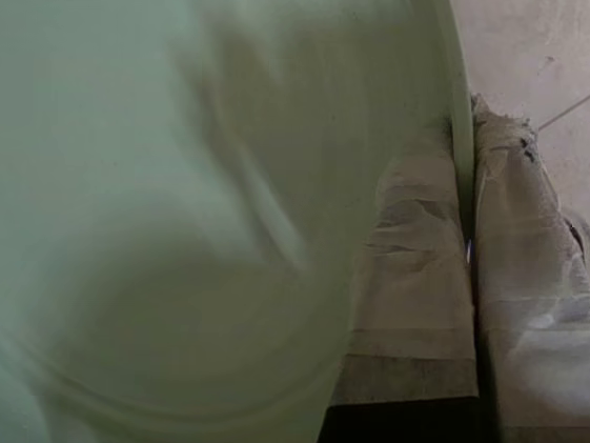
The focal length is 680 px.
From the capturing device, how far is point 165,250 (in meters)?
0.18

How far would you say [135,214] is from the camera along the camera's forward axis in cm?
18.5

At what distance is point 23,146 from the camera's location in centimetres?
19.0

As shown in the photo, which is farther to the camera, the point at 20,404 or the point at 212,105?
the point at 20,404

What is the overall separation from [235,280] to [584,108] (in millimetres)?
613

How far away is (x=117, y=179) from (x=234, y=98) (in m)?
0.04

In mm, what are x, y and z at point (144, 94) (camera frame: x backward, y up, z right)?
(-172, 31, -36)

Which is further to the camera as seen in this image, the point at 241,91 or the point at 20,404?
the point at 20,404

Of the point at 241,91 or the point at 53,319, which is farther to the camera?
the point at 53,319

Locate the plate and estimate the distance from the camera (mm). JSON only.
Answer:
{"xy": [78, 137], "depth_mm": 184}

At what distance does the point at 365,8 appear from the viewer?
0.443 feet

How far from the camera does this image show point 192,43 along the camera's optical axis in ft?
0.53

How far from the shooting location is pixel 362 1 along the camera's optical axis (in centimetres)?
13.5

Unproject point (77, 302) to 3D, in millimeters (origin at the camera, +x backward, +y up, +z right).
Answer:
(-199, -21, -58)

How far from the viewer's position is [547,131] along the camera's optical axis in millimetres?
702

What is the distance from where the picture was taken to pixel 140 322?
194 mm

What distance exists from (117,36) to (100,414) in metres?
0.10
